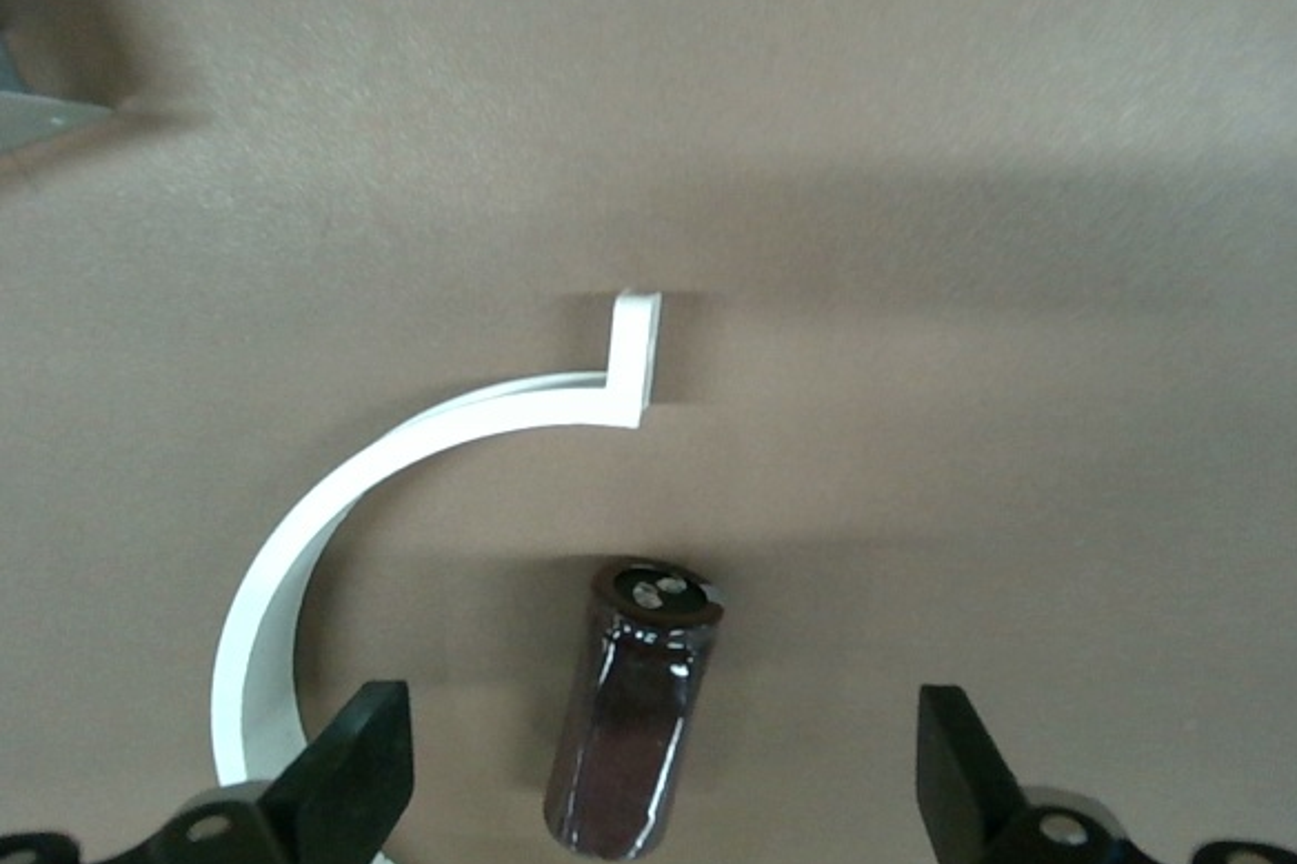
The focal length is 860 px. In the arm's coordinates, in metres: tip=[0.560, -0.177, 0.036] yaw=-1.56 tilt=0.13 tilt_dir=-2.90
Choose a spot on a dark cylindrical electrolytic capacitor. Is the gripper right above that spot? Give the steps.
Dark cylindrical electrolytic capacitor: pixel (654, 614)
Where the gripper would land: (666, 686)
Gap right in the image ≈ -0.002 m
Gap up in the image ≈ 0.015 m
Image right, in the arm's axes = (cos(yaw), sin(yaw)) = (cos(-1.56), sin(-1.56)) = (0.011, -1.000)
Image up, in the arm's axes = (-sin(yaw), cos(yaw)) = (1.000, 0.011)
Move = gap right × image right + gap up × image up = -0.002 × (0.011, -1.000) + 0.015 × (1.000, 0.011) = (0.015, 0.002) m
Target = tip + move = (0.560, -0.177) + (0.015, 0.002) = (0.575, -0.175) m
Distance to move = √(0.015² + 0.002²) = 0.015 m
Lined up (within 0.02 m)? 0.015 < 0.02, so yes
